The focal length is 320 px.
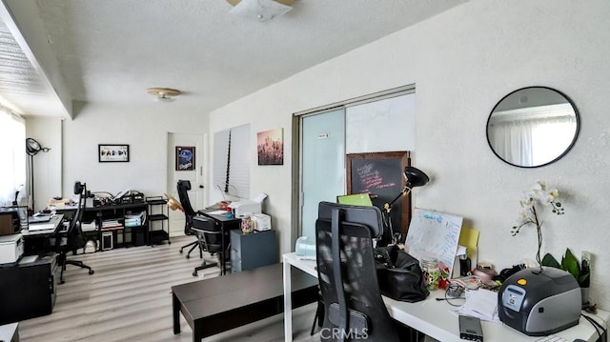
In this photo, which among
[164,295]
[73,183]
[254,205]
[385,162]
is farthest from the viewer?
[73,183]

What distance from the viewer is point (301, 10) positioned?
2139mm

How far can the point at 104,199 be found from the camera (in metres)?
5.34

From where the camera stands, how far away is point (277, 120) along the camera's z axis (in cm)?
404

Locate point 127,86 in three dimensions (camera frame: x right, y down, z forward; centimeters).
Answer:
(-233, -111, 421)

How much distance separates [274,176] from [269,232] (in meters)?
0.71

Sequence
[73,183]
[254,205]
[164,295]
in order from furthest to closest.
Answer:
1. [73,183]
2. [254,205]
3. [164,295]

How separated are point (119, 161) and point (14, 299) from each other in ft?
10.6

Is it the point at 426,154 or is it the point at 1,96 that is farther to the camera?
the point at 1,96

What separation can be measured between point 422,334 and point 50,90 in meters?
4.07

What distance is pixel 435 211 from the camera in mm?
2225

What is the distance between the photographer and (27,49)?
2092 millimetres

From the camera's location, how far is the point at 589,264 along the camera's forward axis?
1540 millimetres

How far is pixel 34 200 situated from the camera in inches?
201

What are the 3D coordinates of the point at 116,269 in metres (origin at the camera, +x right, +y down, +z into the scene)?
(-2.53, 1.32, 4.31)

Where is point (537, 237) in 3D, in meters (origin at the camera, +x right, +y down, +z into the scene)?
(1.26, 0.36, 1.73)

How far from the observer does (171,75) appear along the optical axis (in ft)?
12.2

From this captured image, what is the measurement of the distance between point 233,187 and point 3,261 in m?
3.01

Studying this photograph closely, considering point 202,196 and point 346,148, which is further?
point 202,196

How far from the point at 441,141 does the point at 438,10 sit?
2.86ft

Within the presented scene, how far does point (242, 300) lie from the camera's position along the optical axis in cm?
253

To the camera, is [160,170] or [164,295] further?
[160,170]

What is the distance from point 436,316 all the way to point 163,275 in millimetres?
3602
